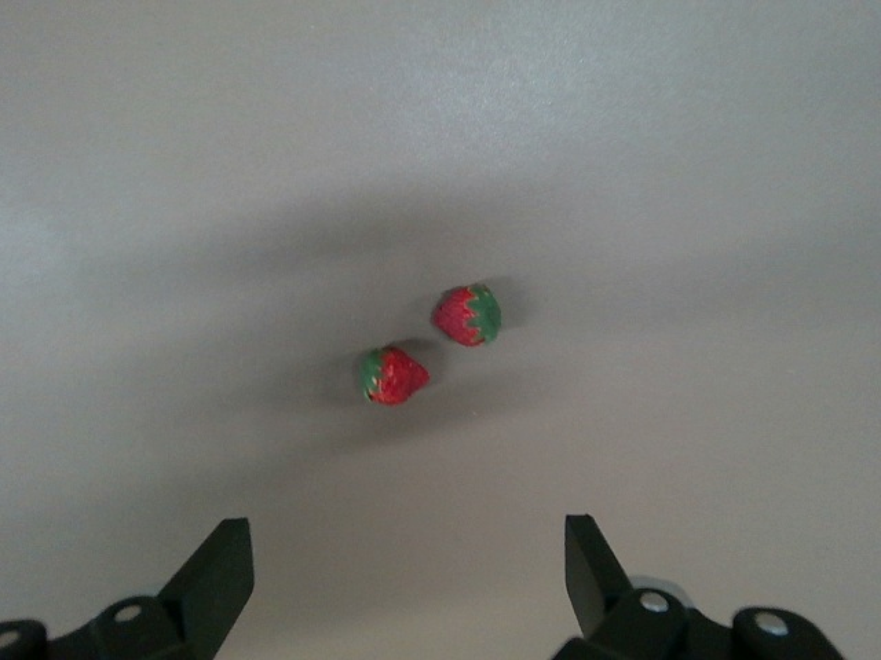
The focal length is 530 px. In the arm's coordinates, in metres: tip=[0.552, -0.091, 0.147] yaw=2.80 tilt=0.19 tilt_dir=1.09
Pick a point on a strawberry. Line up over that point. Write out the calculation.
Strawberry: at (465, 315)
Where the gripper would land: (429, 356)
Offset right in the image ≈ 0.021 m
Offset up in the image ≈ 0.031 m
Image right, in the arm's axes = (cos(yaw), sin(yaw)) = (cos(2.80), sin(2.80)) = (-0.942, 0.335)
Image up, in the arm's axes = (-sin(yaw), cos(yaw)) = (-0.335, -0.942)
Move = offset right × image right + offset up × image up = 0.021 × (-0.942, 0.335) + 0.031 × (-0.335, -0.942) = (-0.030, -0.022) m
New position = tip + move = (0.552, -0.091) + (-0.030, -0.022) = (0.522, -0.113) m
Distance to move = √((-0.030)² + (-0.022)²) = 0.037 m
Lined up already (within 0.02 m)? 0.037 ≥ 0.02, so no
